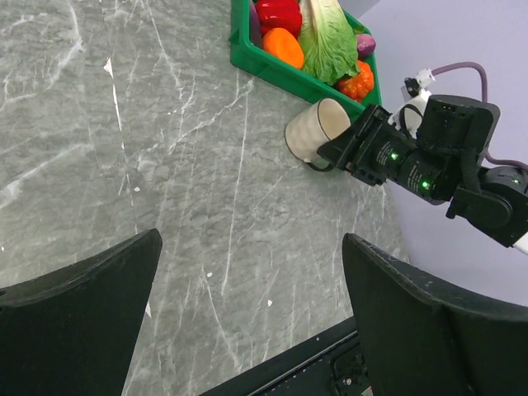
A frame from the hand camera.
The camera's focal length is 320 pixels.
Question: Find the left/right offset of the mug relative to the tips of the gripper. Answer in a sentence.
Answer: Lining my fingers up with the mug takes a sideways move of 0.100 m to the right.

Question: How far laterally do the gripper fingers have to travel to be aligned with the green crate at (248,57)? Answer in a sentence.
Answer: In the left-right direction, the green crate is displaced from the claw by 0.023 m to the left.

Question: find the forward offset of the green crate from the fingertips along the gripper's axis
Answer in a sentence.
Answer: In the gripper's forward direction, the gap from the tips to the green crate measures 0.426 m.

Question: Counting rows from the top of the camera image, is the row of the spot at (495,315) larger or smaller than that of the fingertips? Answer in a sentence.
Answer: The row number is larger for the spot at (495,315).

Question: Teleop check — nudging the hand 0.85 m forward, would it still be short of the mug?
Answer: no

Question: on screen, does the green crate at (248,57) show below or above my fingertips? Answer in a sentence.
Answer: In the photo, the green crate at (248,57) is above the fingertips.

